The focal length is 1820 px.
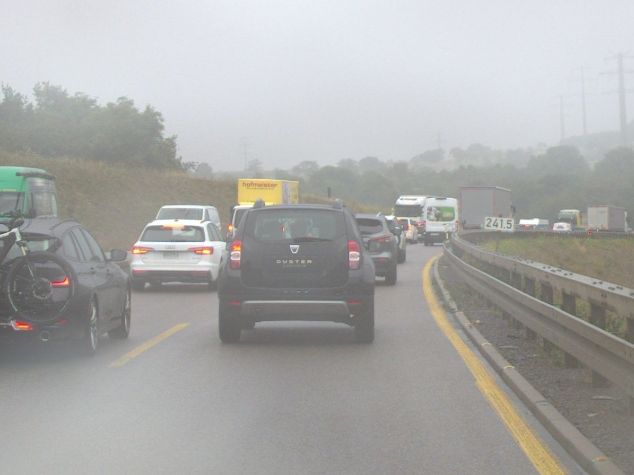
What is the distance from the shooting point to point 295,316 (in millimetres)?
20182

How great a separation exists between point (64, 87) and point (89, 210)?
1180mm

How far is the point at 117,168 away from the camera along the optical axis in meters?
17.2

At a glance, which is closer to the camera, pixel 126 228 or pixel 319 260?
pixel 126 228

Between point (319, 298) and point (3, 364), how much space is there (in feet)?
13.7

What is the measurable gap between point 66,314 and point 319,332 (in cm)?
361

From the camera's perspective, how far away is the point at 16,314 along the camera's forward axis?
17.2 metres

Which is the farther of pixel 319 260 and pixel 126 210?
pixel 319 260

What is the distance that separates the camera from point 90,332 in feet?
56.8

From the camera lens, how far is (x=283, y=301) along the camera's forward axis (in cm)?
2009

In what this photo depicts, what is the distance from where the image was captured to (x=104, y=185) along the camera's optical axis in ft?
56.4

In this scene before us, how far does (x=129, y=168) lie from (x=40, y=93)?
1089 mm

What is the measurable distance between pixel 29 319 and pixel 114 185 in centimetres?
149

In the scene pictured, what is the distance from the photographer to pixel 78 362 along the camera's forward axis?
1729 cm

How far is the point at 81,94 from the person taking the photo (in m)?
17.1

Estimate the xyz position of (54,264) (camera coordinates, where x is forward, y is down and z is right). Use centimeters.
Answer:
(1715, 26, -247)

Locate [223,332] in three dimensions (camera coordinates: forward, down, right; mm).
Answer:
(20038, 1041, -1031)

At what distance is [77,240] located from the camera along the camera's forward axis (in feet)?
56.7

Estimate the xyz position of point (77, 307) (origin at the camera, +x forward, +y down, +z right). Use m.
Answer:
(17.32, 0.67, -2.28)

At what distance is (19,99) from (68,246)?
1.44 metres
